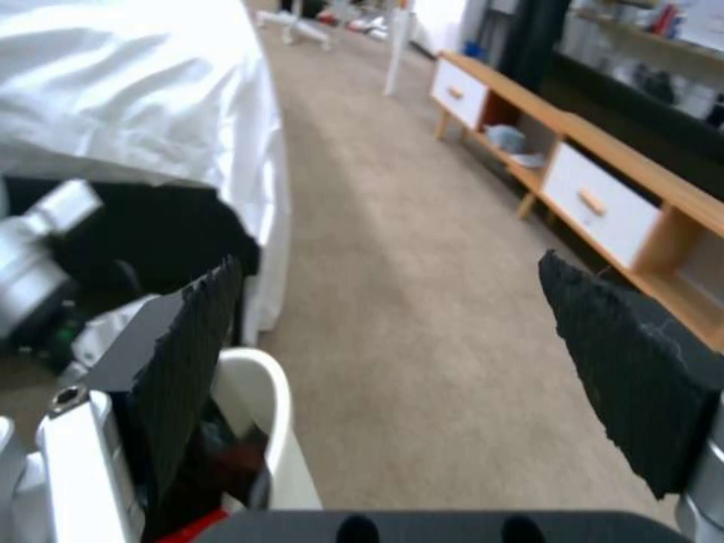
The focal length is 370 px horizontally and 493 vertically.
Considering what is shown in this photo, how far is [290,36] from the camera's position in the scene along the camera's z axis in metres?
3.090

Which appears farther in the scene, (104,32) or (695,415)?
(104,32)

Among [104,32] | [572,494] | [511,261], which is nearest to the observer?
[104,32]

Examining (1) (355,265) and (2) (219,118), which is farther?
(1) (355,265)

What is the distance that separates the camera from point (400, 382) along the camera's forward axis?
92.8 centimetres

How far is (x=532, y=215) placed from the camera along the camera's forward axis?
1.878 meters

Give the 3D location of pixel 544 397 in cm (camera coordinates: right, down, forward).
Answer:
(51.0, 26.5, 102.2)

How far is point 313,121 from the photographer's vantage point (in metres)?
2.004

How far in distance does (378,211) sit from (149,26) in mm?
1033

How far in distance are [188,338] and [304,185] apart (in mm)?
1448

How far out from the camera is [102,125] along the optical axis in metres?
0.528

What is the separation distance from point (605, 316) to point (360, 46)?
4014 millimetres

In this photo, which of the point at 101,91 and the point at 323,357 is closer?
the point at 101,91

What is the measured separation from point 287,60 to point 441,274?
1.986m

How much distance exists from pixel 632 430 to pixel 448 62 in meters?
2.371

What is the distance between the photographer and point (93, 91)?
0.518 metres

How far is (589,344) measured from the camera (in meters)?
0.099

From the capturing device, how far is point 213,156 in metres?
0.596

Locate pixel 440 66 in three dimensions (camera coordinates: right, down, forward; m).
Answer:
(0.483, -0.950, 2.266)

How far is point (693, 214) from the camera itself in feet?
3.898

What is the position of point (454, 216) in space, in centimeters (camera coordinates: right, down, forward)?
(41.7, -18.8, 165.7)

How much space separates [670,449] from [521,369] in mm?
1095

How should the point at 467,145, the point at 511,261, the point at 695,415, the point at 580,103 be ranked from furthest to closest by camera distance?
the point at 467,145
the point at 580,103
the point at 511,261
the point at 695,415
